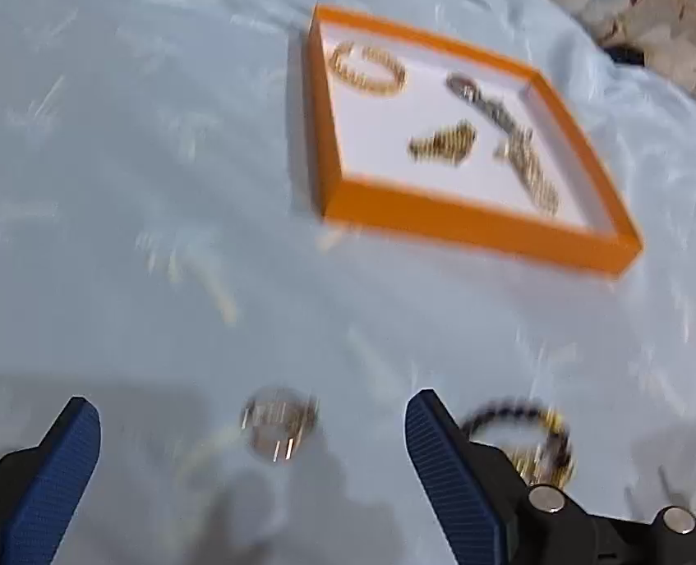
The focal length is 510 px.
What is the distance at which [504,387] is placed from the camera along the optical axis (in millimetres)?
217

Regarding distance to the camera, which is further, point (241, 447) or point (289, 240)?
point (289, 240)

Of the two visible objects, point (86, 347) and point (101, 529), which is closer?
point (101, 529)

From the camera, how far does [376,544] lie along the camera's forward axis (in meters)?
0.157

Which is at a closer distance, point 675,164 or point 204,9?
point 204,9

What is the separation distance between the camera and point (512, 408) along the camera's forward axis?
210 mm

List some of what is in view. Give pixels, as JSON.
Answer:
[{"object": "ring", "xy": [278, 425]}]

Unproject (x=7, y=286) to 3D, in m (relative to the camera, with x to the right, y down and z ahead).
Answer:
(-0.131, 0.002, 0.164)

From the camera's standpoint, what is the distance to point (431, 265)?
0.815ft

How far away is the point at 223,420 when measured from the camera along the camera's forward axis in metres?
0.166

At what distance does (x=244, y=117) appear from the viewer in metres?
0.273

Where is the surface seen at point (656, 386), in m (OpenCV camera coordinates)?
(0.185, 0.061, 0.254)

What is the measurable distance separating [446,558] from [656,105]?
20.88 inches

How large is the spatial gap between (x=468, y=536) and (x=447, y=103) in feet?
1.098

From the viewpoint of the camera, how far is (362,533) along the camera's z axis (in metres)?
0.158

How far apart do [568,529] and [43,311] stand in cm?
18.0

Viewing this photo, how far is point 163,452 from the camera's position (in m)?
0.152
